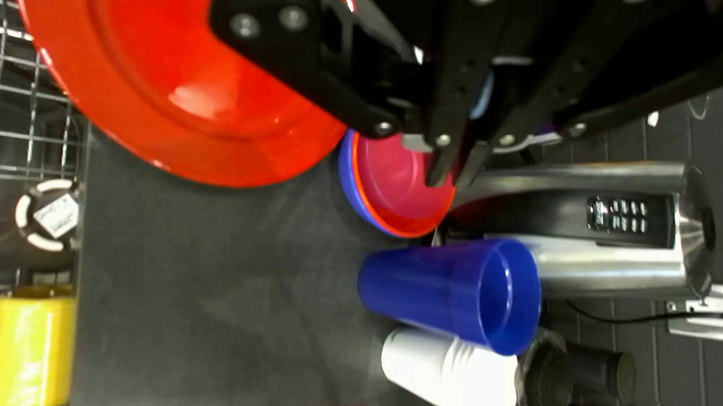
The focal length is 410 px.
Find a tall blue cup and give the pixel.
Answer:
(418, 282)

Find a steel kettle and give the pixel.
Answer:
[633, 265]

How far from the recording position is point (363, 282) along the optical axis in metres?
0.39

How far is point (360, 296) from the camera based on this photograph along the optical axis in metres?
0.40

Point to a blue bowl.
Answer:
(351, 180)

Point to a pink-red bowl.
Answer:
(390, 180)

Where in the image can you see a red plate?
(226, 153)

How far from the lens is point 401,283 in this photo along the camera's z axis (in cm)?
34.7
